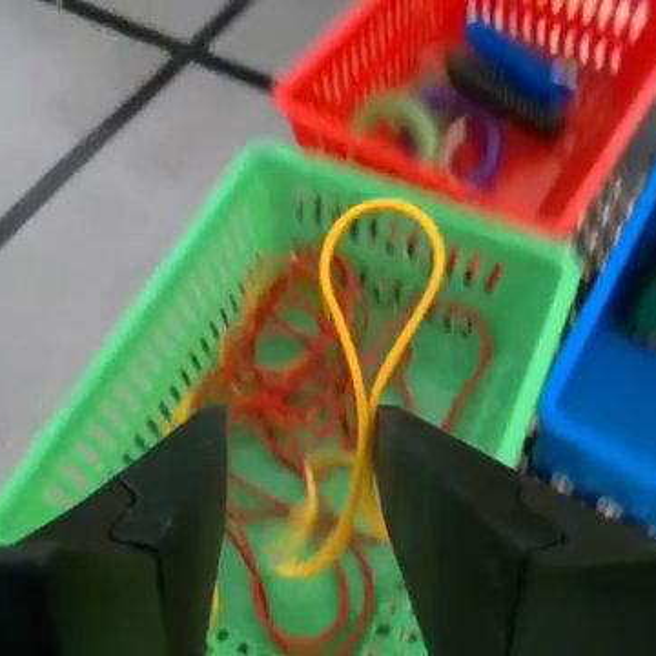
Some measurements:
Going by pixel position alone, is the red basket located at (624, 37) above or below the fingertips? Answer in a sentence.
The red basket located at (624, 37) appears above the fingertips in the picture.
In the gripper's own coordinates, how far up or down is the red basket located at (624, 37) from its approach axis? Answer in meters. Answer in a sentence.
Viewed through the wrist-mounted camera, the red basket located at (624, 37) is displaced vertically from the gripper's boresight by 0.091 m up.
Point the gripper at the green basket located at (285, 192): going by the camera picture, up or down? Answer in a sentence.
Aiming the end effector at the green basket located at (285, 192) requires, in the camera image, a move up.
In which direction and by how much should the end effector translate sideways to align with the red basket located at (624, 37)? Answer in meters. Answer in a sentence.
For the fingers to line up with the red basket located at (624, 37), the hand should shift 0.155 m right.
